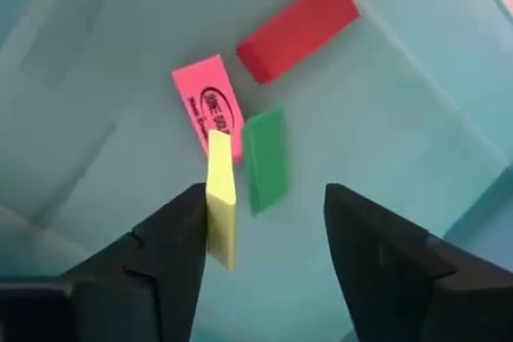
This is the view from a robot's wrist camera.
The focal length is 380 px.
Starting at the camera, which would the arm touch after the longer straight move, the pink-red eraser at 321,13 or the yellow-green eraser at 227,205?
the pink-red eraser

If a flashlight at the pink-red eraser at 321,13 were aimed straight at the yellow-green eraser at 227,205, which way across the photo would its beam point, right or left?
left

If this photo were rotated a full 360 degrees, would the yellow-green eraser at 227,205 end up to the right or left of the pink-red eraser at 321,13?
left

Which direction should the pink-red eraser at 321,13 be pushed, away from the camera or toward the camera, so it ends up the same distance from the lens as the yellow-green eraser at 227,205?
toward the camera

